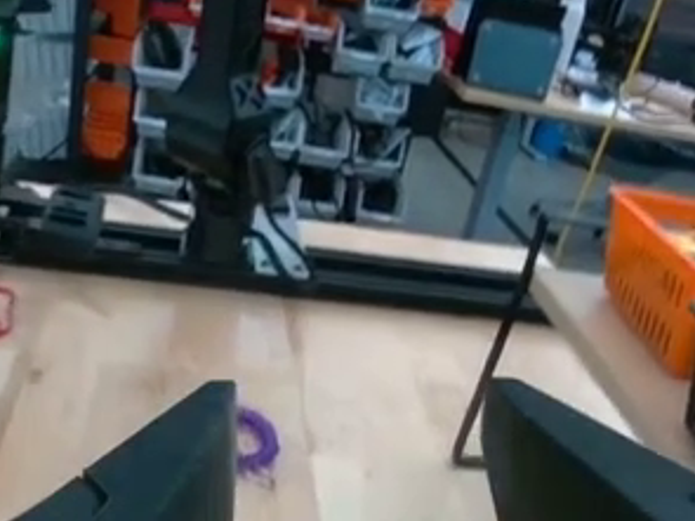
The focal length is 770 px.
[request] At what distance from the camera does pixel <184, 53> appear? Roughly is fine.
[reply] I'd estimate 219 cm.
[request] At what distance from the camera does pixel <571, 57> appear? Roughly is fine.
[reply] I'd estimate 248 cm.
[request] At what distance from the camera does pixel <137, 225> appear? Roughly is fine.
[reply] I'd estimate 69 cm.
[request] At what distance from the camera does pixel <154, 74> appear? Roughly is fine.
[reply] I'd estimate 211 cm.
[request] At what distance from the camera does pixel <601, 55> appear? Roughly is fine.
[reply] I'd estimate 285 cm.
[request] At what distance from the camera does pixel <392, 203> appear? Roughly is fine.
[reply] I'd estimate 241 cm.
